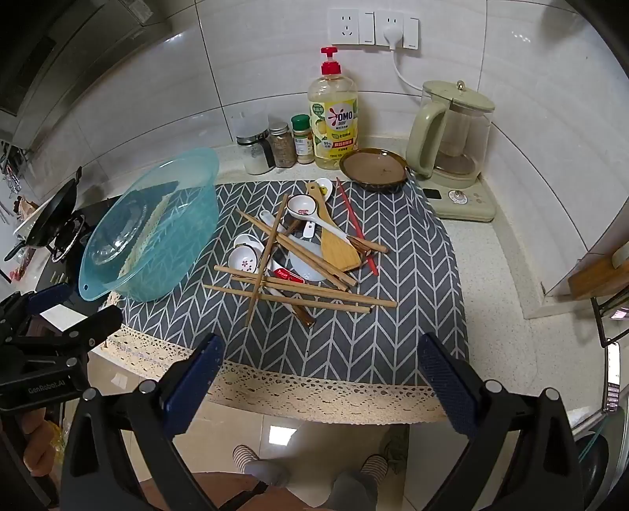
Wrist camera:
Between the tabletop mat seen at (x=393, y=334) and the surface at (x=178, y=334), how far is it (centimeters)?
30.3

closer to camera: the surface at (x=277, y=74) or the surface at (x=480, y=367)?
surface at (x=480, y=367)

Tell me the distance between the surface at (x=170, y=294) and the surface at (x=277, y=74). I need it in centimeters.
47.8

Tell me if the surface at (x=170, y=294) is farther away than the tabletop mat seen at (x=393, y=334). True or false?
true

What is the distance between the camera and the surface at (x=222, y=445) (centimeters)?
79.7

What's the distance from my viewpoint to the surface at (x=305, y=114) (centimeters)?
43.1

What is the depth value of the surface at (x=489, y=387) (centimeters)?
6.1

